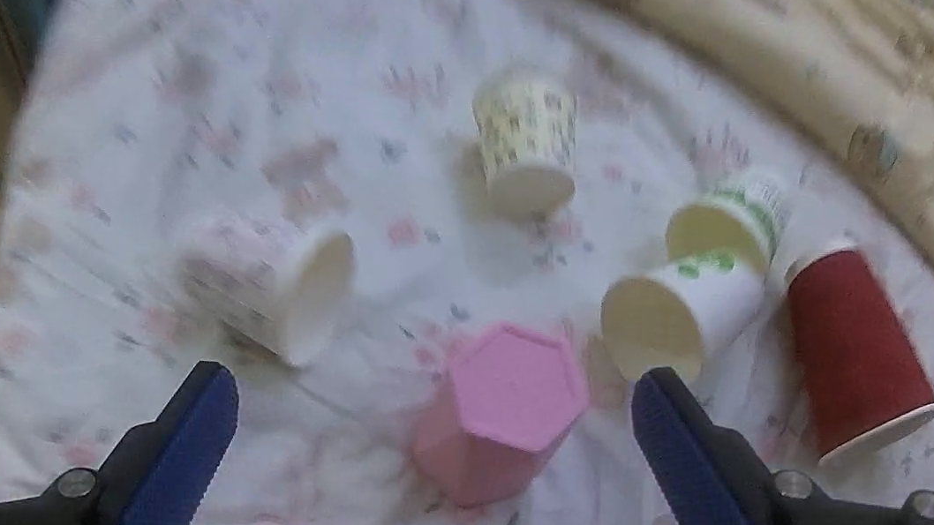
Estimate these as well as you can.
Q: Going sideways from the right border of the picture to the red cup @ (859, 356), would the path cross the yellow-patterned cup @ (528, 144)'s horizontal position?
a) yes b) no
A: b)
Q: After rotating the image 180 degrees, is the yellow-patterned cup @ (528, 144) on the right or left of the pink-patterned cup @ (272, 285)?
a) left b) right
A: a)
Q: Scrolling through this picture from its lower end, which of the yellow-patterned cup @ (528, 144) or the red cup @ (859, 356) do you come across first?
a) the red cup b) the yellow-patterned cup
A: a)
Q: If this photo were rotated a quarter turn clockwise, which part would the pink-patterned cup @ (272, 285) end up in, bottom or top?
a) bottom b) top
A: b)
Q: Would the yellow-patterned cup @ (528, 144) need a longer hook than the pink cup @ (501, 417) to pull it in to the camera?
a) no b) yes
A: b)
Q: Suppose a sound pulse were emitted from the camera. Which would it hit sooner, the yellow-patterned cup @ (528, 144) or the pink cup @ (501, 417)?
a) the yellow-patterned cup b) the pink cup
A: b)
